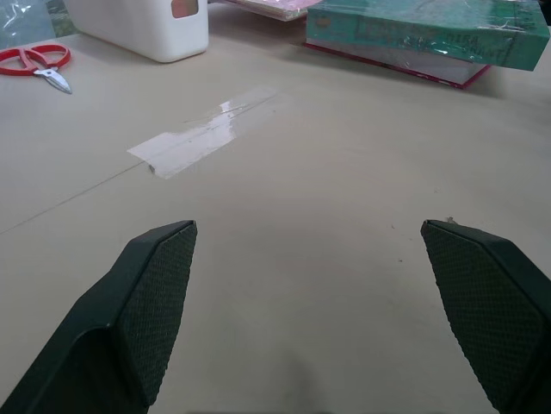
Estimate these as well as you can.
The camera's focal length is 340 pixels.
Measured from the camera, the spot at 501,341 is 66 mm away.
The real-world distance between the spot at 424,227 and the spot at 373,56 is approximately 356 mm.
Measured from the camera, the spot at 99,207 is 222 mm away.
In the depth comparison of the spot at 424,227 and the spot at 190,123, the closer one is the spot at 424,227.
